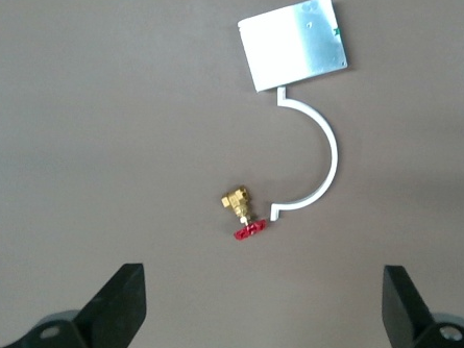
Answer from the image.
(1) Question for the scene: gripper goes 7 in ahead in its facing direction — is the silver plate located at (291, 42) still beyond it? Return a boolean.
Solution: True
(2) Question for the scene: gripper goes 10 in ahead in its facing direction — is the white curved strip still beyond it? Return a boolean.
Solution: True
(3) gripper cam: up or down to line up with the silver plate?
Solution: Up
